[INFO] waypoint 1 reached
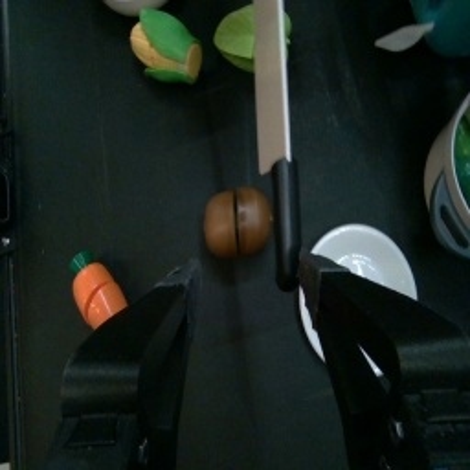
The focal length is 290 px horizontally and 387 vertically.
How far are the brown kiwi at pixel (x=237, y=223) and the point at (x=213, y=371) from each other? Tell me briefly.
It's about 10.7 centimeters.
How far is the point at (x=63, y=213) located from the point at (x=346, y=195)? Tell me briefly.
Roughly 29.5 centimeters.
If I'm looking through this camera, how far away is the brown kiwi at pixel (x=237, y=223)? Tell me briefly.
Estimated at 24.5 centimeters.
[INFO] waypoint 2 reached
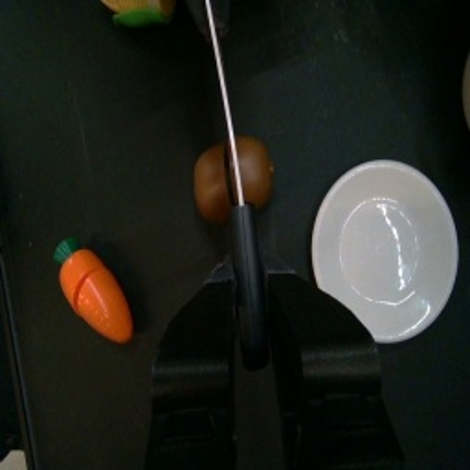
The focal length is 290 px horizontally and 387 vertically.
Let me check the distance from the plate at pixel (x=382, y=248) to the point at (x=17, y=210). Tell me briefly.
My estimate is 33.9 centimeters.
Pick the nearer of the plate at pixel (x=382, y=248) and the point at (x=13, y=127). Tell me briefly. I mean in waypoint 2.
The plate at pixel (x=382, y=248) is nearer the lens.
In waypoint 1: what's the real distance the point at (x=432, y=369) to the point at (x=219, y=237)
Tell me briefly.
Straight line: 19.0 centimeters.
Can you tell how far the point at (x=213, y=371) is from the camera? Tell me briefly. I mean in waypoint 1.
Around 26.6 centimeters.
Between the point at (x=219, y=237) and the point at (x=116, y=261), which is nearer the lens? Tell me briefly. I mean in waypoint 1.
Closer: the point at (x=219, y=237)
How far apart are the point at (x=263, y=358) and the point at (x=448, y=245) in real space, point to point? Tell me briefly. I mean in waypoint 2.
About 16.9 centimeters apart.
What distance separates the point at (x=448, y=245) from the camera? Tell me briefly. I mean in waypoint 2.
Close to 20.1 centimeters.
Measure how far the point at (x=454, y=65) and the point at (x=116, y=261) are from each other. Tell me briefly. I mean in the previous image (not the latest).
That's roughly 37.9 centimeters.
